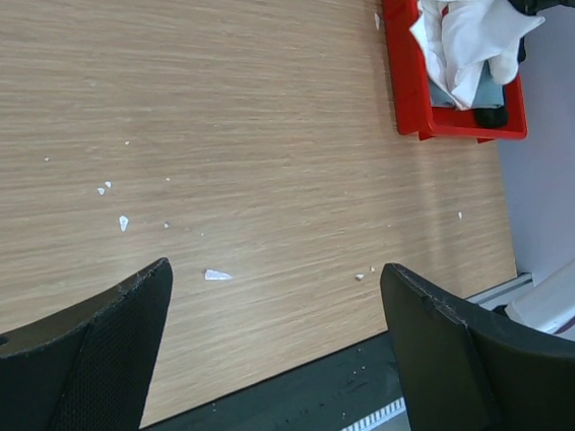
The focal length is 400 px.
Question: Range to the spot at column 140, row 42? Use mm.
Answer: It's 464 mm away.

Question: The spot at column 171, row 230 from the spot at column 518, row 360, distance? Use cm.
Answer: I'd say 43.6 cm.

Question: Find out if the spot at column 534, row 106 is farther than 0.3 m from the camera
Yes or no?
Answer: yes

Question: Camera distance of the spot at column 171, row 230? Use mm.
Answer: It's about 464 mm away.

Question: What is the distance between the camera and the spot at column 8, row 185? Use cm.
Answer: Depth: 38.5 cm.

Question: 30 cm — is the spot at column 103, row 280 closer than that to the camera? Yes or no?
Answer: no

